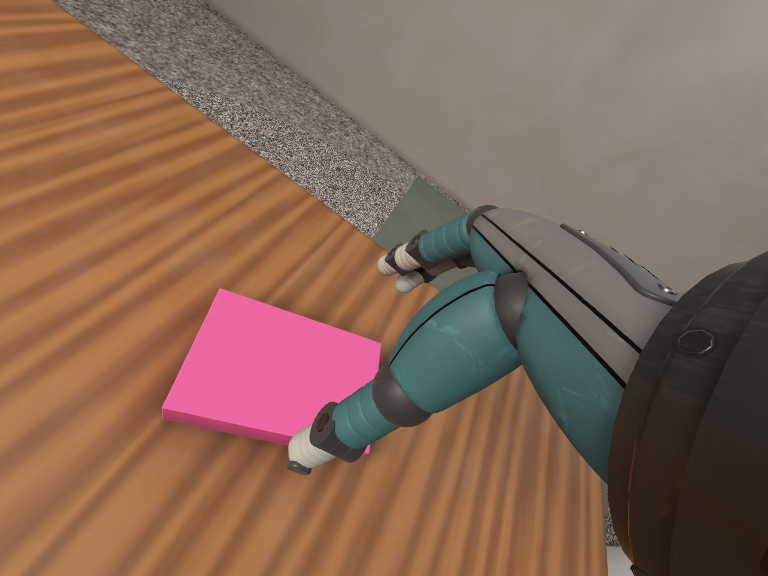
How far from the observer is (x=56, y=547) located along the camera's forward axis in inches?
6.51

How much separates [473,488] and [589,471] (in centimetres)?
16.3

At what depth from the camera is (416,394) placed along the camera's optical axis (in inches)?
3.35

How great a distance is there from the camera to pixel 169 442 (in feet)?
0.678

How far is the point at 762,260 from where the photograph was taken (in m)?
0.042

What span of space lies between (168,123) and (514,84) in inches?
67.68

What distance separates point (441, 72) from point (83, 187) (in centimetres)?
181.2

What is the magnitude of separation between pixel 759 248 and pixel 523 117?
131.5 centimetres

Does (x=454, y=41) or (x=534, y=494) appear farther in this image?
(x=454, y=41)

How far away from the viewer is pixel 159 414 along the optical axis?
8.32 inches

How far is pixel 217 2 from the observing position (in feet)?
6.136

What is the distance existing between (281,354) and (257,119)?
1.678 meters

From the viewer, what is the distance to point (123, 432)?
0.652 ft

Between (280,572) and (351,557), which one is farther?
(351,557)

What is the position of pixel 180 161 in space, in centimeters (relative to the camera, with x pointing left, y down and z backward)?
(18.7, -11.6, -31.5)

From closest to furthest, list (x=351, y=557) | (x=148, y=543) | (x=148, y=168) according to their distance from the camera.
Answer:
1. (x=148, y=543)
2. (x=351, y=557)
3. (x=148, y=168)

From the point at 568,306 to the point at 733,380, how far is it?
30mm

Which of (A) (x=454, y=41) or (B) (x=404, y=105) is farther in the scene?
(B) (x=404, y=105)

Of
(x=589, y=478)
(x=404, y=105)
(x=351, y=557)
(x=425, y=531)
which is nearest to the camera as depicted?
(x=351, y=557)

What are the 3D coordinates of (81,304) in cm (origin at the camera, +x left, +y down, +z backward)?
(19.5, 1.1, -22.1)

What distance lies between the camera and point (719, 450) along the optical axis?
0.032 metres

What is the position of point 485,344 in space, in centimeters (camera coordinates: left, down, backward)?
(-2.2, 1.2, -7.5)

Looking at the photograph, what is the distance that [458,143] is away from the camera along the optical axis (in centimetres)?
187.6
